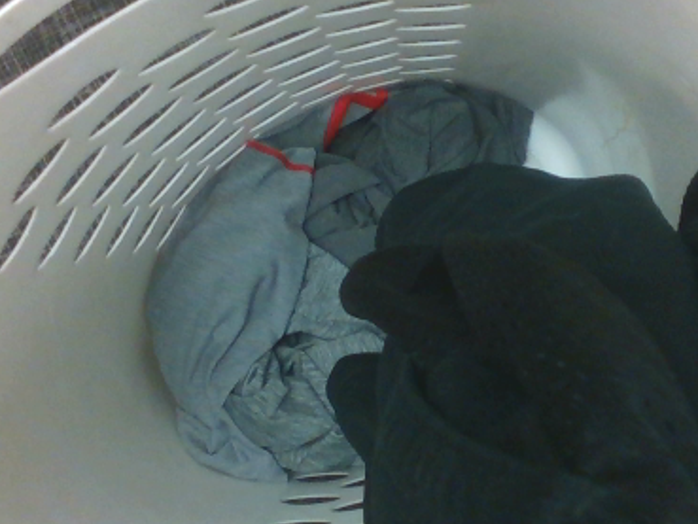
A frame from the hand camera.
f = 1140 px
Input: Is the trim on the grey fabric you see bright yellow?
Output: No, the trim is red
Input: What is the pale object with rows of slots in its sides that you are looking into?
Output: It is a plastic laundry basket.
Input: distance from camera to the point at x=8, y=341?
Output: I'd estimate 70.9 cm.
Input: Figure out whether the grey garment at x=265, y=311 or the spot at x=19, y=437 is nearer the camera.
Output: That's the spot at x=19, y=437.
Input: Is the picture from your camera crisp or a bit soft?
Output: A bit soft and grainy
